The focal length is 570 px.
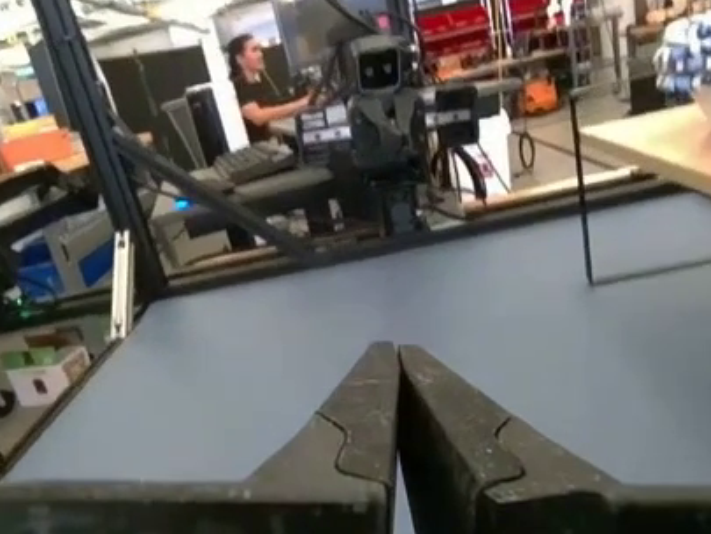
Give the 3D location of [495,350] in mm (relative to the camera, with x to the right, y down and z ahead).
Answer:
(123, 74, 501)

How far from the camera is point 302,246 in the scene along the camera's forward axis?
81.2 centimetres

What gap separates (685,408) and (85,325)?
0.749 metres

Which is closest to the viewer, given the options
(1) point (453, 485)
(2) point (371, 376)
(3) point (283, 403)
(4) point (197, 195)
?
(1) point (453, 485)

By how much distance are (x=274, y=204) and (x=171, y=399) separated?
2.314ft

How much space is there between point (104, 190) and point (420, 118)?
1.483 feet

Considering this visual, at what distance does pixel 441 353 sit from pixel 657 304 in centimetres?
19.9

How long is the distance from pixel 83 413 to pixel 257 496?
1.960ft

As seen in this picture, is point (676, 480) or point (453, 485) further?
point (676, 480)

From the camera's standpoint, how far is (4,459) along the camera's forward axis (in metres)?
0.486

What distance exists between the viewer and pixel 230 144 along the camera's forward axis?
6.265 ft

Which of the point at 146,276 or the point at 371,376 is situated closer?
the point at 371,376

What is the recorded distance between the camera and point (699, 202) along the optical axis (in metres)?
0.716

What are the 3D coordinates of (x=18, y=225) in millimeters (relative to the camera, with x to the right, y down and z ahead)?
(-524, -64, 857)

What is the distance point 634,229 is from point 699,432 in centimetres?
38.7

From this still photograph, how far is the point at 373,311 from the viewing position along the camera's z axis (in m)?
0.631

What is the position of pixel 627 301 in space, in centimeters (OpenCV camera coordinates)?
(25.4, 3.2, 53.1)

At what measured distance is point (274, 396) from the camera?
507mm

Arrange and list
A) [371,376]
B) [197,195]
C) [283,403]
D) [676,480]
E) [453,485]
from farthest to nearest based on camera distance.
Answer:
[197,195] → [283,403] → [676,480] → [371,376] → [453,485]

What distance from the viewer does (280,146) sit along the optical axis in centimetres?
145.4

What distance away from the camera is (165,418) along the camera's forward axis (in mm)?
508

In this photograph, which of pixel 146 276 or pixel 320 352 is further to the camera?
pixel 146 276

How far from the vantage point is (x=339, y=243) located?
0.826 meters
